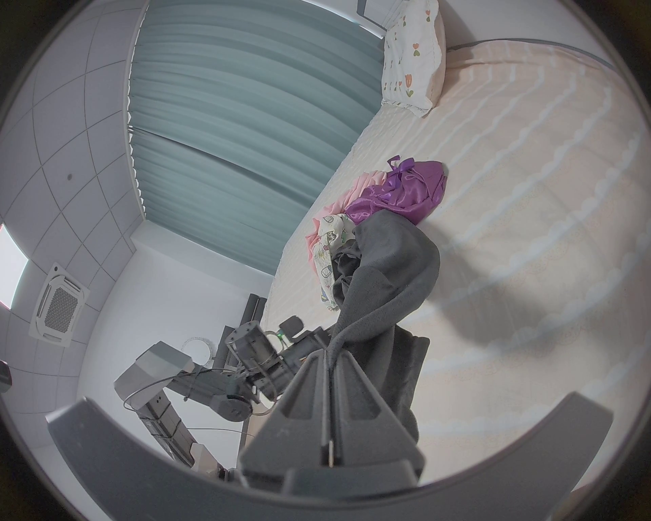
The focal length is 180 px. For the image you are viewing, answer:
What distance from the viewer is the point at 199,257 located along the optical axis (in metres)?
2.572

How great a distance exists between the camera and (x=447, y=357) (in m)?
0.172

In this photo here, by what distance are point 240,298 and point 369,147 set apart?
2997 mm

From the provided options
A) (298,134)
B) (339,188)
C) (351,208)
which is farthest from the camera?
(298,134)

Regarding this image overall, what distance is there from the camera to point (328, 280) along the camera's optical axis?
1.433 feet

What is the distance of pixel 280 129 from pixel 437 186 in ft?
5.026

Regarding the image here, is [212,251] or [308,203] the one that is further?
[212,251]

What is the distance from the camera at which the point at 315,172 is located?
1594 mm

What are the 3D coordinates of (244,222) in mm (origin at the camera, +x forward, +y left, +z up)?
(2211, 1078, 513)

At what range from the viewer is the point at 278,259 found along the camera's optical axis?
279.4 cm

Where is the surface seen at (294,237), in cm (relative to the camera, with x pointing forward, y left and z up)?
(161.0, 28.5, 21.2)

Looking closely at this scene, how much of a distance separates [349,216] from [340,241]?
0.069 metres

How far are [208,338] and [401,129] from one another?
3.301 metres

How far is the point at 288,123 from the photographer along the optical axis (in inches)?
48.56

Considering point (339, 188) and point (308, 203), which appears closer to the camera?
point (339, 188)

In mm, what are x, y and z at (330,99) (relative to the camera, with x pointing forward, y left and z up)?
(1066, -38, 1246)

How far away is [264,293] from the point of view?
2.933 metres

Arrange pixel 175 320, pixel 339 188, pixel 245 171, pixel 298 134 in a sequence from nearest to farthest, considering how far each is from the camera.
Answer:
pixel 339 188 → pixel 298 134 → pixel 245 171 → pixel 175 320

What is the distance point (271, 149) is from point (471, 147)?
5.401 ft

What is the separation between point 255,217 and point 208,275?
1.379 m

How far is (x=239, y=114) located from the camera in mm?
1157

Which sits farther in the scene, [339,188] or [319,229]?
[339,188]

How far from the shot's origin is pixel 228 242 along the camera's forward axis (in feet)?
8.409
